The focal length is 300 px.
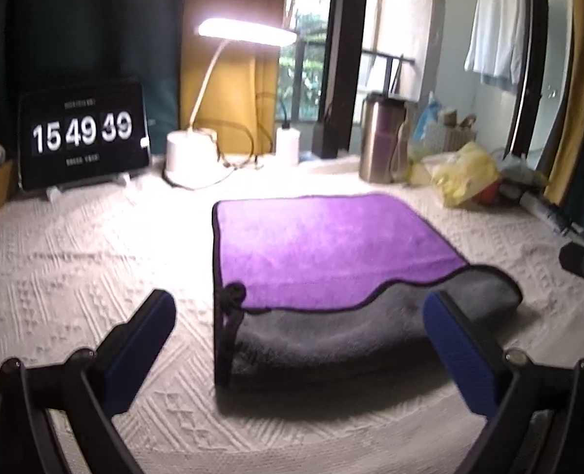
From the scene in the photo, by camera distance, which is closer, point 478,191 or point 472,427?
point 472,427

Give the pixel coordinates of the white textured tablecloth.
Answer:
(80, 265)

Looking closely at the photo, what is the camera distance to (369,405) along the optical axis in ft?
0.599

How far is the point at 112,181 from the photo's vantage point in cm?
44.3

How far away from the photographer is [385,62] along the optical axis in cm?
208.0

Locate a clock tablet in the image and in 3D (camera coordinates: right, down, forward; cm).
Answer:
(85, 135), at (-35.7, -16.5, 40.1)

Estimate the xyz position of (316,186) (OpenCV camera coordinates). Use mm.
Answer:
(41, -86, 504)

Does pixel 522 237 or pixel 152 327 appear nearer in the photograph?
pixel 152 327

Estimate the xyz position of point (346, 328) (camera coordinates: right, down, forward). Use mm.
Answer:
(43, 73, 225)

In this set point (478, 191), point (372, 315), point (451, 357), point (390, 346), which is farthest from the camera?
point (478, 191)

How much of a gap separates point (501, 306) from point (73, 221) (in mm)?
519

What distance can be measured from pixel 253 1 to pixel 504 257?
568 mm

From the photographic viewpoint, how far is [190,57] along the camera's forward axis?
432 millimetres

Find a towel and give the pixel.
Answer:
(328, 244)

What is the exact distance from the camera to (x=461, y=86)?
203.9 cm

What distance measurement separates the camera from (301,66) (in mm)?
1900

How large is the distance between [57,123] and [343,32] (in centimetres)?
63.0

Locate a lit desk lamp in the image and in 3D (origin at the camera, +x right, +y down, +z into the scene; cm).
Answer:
(246,30), at (-5.9, -26.1, 31.1)

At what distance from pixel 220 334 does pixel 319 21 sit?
2.644 meters

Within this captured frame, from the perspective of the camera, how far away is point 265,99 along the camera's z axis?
512mm

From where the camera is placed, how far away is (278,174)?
52.1 cm
